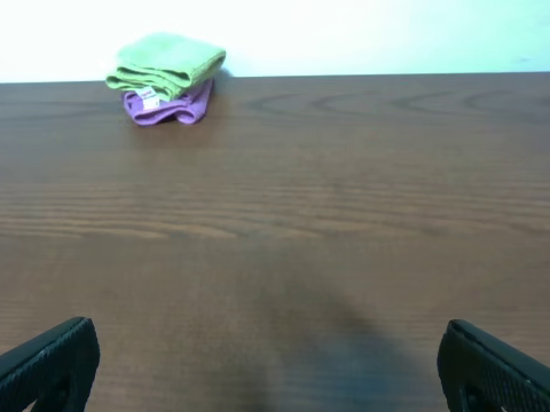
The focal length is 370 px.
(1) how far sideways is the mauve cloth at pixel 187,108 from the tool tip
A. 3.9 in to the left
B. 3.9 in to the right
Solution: A
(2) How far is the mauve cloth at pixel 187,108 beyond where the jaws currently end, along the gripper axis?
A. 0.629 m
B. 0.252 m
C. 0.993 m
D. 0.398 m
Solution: D
